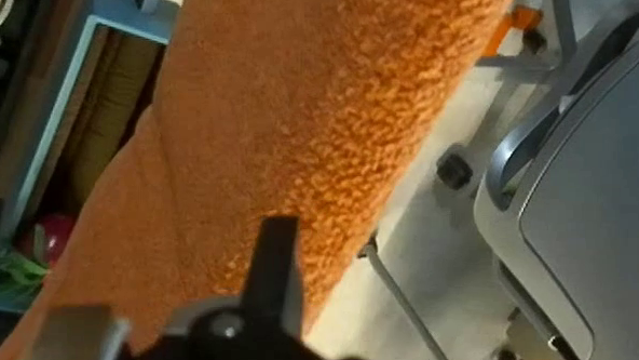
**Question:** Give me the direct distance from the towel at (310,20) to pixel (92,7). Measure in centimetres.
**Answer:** 36.6cm

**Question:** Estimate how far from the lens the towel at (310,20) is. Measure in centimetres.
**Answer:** 20.8cm

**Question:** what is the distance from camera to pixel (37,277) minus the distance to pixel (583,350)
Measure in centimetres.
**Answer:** -28.2cm

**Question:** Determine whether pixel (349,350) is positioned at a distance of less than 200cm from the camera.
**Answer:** Yes

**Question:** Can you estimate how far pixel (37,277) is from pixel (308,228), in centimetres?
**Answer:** 42.3cm

